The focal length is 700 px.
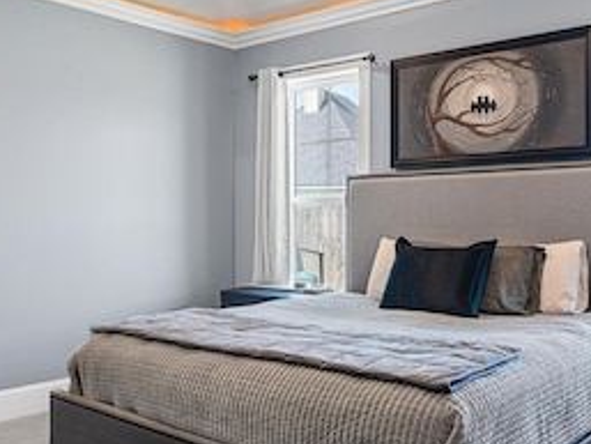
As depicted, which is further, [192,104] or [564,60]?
[192,104]

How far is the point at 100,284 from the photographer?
184 inches

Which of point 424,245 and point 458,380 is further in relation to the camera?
point 424,245

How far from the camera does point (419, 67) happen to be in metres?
4.42

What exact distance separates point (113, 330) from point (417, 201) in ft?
6.92

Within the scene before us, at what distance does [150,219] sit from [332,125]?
1.46 metres

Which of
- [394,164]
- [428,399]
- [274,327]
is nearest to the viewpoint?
[428,399]

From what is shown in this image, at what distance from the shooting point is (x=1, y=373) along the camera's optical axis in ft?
13.6

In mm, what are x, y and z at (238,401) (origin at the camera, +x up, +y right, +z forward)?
(-575, -183, 2233)

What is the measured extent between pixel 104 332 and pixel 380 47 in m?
2.75

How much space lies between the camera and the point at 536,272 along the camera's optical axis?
3.54 metres

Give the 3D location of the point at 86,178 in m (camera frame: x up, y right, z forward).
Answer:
(0.28, -1.35, 4.59)

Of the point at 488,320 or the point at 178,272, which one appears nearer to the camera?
the point at 488,320

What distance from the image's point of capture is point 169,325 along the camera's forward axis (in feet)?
9.48

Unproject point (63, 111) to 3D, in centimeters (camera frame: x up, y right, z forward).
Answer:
(69, -146, 447)

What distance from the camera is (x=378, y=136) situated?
4678 mm

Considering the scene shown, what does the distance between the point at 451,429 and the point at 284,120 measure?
12.1 feet

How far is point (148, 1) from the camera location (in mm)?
4871

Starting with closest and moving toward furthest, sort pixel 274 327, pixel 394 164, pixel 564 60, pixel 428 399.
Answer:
pixel 428 399 < pixel 274 327 < pixel 564 60 < pixel 394 164

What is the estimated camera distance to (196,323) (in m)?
2.95

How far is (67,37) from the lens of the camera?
450 cm

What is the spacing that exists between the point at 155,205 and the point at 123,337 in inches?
89.5

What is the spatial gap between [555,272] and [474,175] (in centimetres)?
80
